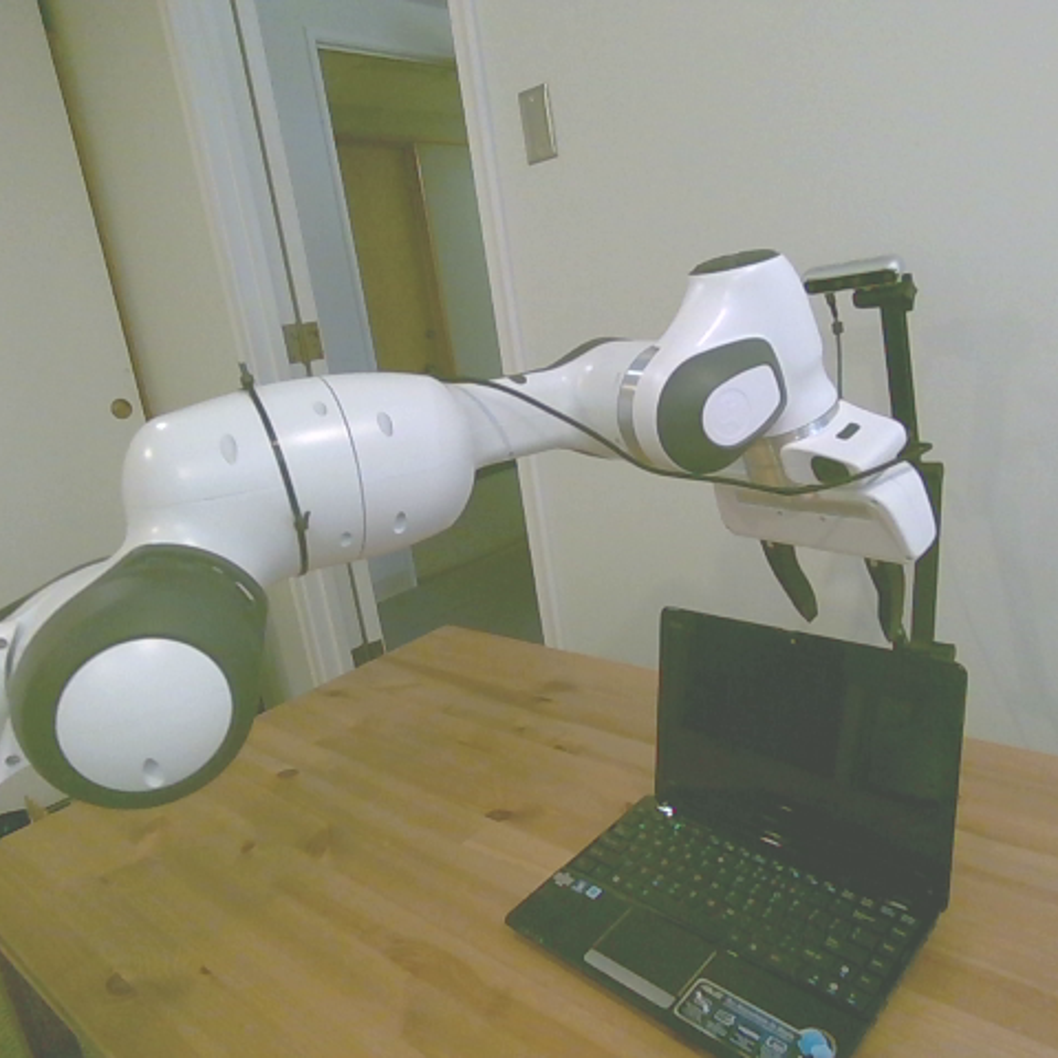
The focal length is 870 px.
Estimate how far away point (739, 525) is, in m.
0.797
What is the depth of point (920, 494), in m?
0.656
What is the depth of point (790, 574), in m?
0.796
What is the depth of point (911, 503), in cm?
65.1
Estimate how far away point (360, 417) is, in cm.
47.1
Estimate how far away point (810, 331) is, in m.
0.640
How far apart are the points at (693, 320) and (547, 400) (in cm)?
12.6
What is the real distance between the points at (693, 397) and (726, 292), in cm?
8.8
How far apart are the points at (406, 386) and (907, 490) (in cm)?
37.7
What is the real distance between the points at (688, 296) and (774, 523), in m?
0.225
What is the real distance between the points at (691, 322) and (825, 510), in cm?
19.8
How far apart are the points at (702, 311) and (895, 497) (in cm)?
19.8
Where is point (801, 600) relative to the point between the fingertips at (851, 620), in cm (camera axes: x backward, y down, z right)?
-1.9, -1.6, -4.1
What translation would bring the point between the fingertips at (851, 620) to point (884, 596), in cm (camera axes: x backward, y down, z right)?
6.7, -2.7, 0.6
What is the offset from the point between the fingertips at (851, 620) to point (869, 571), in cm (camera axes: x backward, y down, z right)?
7.0, -4.7, -0.7
